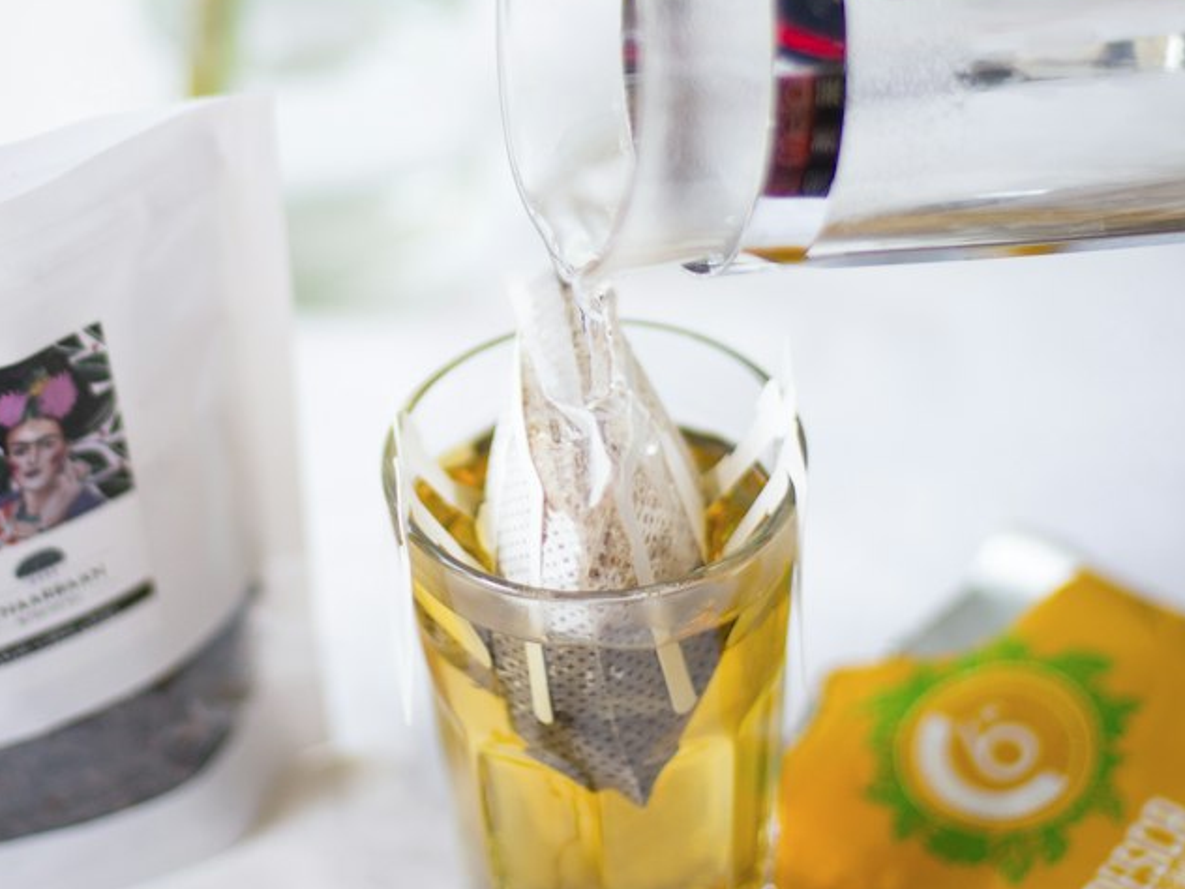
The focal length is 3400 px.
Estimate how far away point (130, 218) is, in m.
0.58
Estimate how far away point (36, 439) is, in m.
0.58
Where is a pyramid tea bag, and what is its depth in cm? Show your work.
Position in the image: (591, 535)
Edges: (563, 282), (630, 799)
Apparent size = sqrt((630 - 563)^2 + (799 - 282)^2) = 521 px
Real size ≈ 8.8 cm
Depth = focal length * real size / apparent size = 3400 * 8.8 / 521 = 57.4 cm
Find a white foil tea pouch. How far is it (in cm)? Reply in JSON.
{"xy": [0, 522], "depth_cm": 58.7}
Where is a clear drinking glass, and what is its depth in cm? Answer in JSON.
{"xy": [610, 704], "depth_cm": 56.7}
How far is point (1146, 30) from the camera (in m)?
0.55
